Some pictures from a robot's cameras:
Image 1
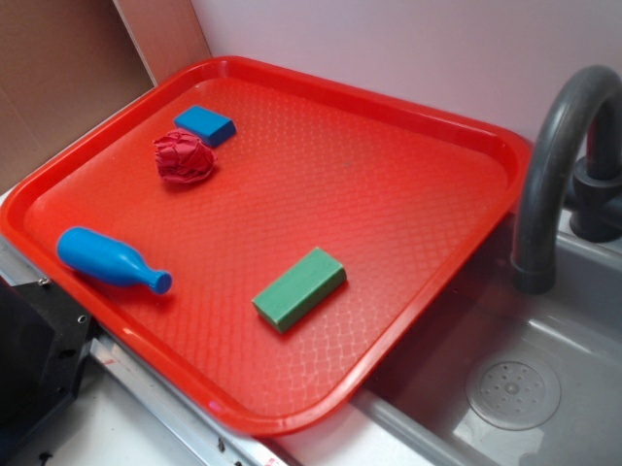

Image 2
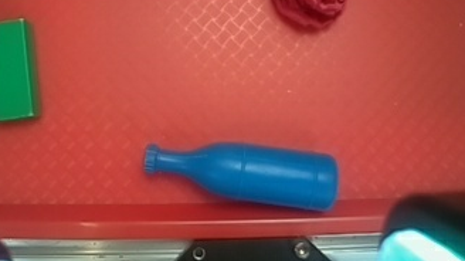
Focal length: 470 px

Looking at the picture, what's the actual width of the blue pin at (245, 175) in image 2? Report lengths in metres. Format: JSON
{"answer_m": 0.03}

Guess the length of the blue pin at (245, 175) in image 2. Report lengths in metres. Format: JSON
{"answer_m": 0.12}

